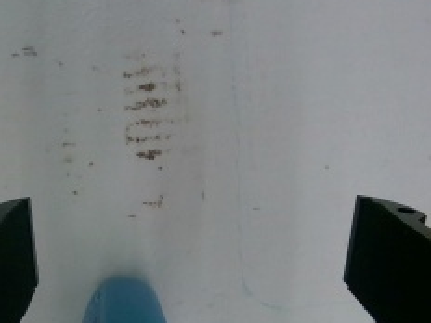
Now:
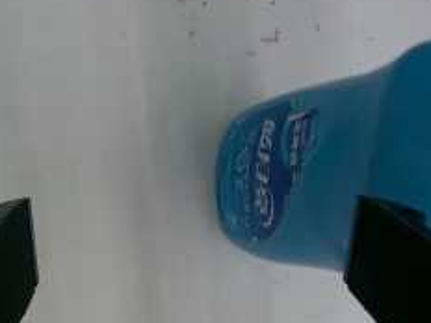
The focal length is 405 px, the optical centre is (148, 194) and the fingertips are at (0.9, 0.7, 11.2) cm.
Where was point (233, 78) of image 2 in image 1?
[111, 238]
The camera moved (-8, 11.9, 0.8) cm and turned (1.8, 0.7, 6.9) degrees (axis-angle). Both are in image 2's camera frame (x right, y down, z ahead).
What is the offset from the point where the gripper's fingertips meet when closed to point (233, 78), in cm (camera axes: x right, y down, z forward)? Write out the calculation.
In image 1: (111, 238)
Lens distortion: small
Without the rotation = (111, 238) rotated by (-1.8, -0.7, -6.9) degrees = (112, 255)
Parallax in y = 255 − 78 = 177 px
Pixels from centre = 255 − 194 = 61 px
Depth = (focal length × move down − pixels from centre × move ahead) ÷ parallax = (405 × 11.9 − 61 × 0.8) ÷ 177 = (4819.5 − 48.8) ÷ 177 = 4770.7 ÷ 177 = 27.0 cm
Right of the camera = (x − centre x) × depth ÷ focal length = (233 − 148) × 27.0 ÷ 405 = 5.7 cm
Down from the camera = (y − centre y) × depth ÷ focal length = (78 − 194) × 27.0 ÷ 405 = -7.7 cm
From the fingertips = (right, down, depth) − fingertips = (5.7, -7.7, 27.0) − (0.9, 0.7, 11.2) = (4.8, -8.4, 15.8) cm
If I closed now, would that point be between the fingertips? no
